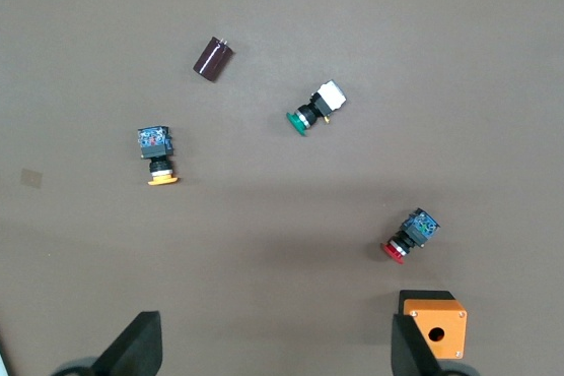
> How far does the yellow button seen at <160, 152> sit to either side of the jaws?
I'd say 18.1 centimeters to the left.
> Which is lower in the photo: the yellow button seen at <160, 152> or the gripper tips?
In the photo, the gripper tips appear lower than the yellow button seen at <160, 152>.
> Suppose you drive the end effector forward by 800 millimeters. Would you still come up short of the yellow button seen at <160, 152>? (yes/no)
no
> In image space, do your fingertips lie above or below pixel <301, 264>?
In the photo, the fingertips are below pixel <301, 264>.
